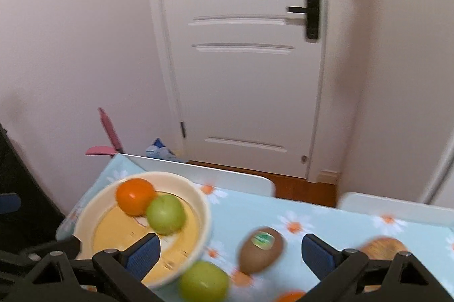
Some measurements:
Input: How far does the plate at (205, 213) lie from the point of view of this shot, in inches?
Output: 12.5 inches
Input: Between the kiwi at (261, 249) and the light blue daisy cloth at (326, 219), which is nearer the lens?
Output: the kiwi
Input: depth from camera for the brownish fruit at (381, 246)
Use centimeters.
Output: 23.0 centimeters
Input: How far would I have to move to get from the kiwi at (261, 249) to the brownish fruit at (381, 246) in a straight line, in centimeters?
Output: 13.9 centimeters
